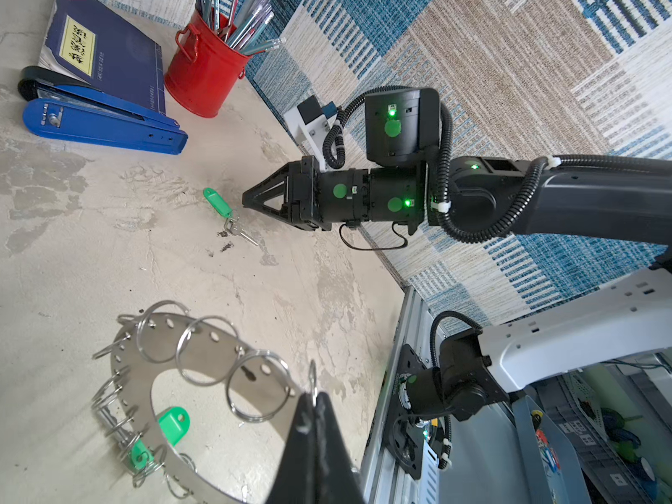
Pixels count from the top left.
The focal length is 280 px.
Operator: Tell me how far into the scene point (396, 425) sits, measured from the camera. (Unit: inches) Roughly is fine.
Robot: 16 inches
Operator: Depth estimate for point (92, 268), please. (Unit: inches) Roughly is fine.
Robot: 9 inches
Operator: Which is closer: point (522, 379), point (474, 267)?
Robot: Point (522, 379)
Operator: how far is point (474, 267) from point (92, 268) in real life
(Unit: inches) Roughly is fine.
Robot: 28 inches
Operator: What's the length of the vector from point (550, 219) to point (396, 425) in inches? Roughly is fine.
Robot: 12 inches
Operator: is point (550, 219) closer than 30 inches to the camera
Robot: Yes
